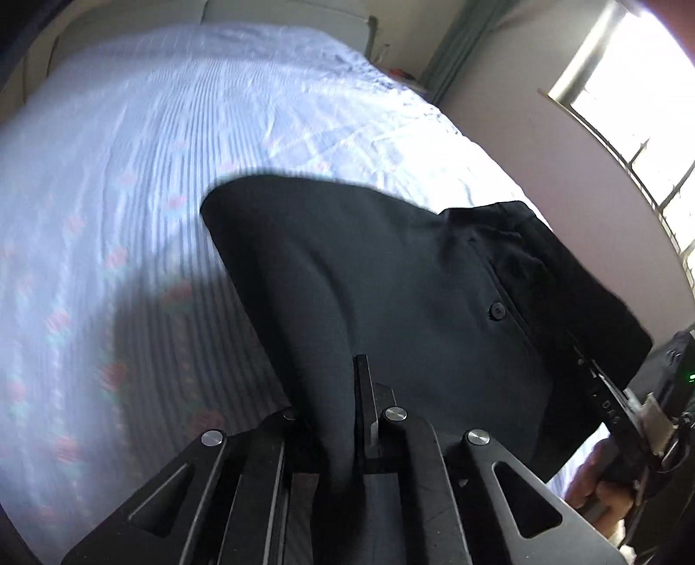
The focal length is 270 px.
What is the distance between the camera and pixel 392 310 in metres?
0.158

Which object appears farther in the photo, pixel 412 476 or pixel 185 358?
pixel 185 358

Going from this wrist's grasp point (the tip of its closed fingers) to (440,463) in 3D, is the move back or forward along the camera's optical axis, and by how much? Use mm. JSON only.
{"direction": "back", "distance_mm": 73}

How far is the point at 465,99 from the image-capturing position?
1253mm

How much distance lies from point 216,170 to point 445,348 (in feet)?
0.802

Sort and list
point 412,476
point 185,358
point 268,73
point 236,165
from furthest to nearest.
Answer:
point 268,73
point 236,165
point 185,358
point 412,476

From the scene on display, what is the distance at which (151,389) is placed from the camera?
11.8 centimetres

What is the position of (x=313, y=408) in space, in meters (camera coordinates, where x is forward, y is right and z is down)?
(0.082, -0.010, 0.036)

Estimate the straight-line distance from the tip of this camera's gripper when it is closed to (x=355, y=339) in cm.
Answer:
1.8

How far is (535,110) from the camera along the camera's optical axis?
91.2 centimetres

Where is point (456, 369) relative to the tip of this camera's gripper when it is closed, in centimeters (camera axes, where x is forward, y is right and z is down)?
(2.9, 7.3, 1.3)

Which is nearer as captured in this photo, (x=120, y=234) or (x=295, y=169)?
(x=120, y=234)

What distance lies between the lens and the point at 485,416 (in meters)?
0.150

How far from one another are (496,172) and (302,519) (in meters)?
0.730

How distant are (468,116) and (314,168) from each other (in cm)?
165.3

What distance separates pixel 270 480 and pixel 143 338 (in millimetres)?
130

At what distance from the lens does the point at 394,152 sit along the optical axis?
352 mm

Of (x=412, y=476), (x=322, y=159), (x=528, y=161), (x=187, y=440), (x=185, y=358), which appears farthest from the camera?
(x=528, y=161)

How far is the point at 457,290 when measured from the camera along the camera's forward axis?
181 mm

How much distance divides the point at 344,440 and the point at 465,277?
15.4cm

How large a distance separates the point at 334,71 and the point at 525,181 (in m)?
1.154

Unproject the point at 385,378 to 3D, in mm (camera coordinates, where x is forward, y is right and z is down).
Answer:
(144, 23, 46)

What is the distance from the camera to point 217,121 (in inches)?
10.05

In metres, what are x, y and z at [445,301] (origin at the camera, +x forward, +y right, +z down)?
(0.175, 0.069, 0.004)

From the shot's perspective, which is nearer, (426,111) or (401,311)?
(401,311)

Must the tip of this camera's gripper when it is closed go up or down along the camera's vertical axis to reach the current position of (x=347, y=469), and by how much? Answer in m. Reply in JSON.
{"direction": "down", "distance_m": 0.019}

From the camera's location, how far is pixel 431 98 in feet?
4.531
